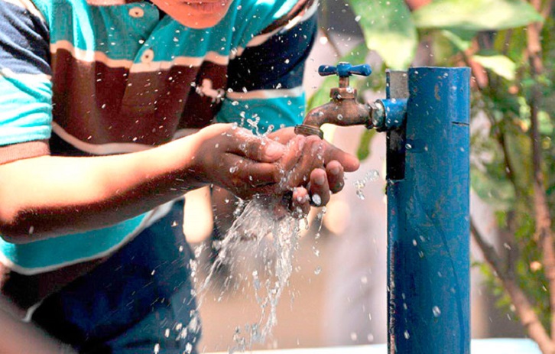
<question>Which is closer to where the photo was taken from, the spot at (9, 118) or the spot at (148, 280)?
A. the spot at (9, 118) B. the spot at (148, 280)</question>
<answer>A</answer>
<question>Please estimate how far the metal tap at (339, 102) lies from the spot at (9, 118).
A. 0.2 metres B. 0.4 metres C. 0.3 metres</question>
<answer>B</answer>
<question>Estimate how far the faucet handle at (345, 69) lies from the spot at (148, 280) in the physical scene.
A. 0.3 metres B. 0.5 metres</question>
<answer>B</answer>
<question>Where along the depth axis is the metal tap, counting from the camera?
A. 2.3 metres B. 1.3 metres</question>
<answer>B</answer>
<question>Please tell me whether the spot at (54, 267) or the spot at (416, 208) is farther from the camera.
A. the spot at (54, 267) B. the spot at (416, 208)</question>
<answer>A</answer>
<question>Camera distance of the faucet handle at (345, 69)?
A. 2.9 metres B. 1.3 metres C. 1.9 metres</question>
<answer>B</answer>
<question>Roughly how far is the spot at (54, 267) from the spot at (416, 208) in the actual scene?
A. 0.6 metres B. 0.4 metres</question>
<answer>A</answer>
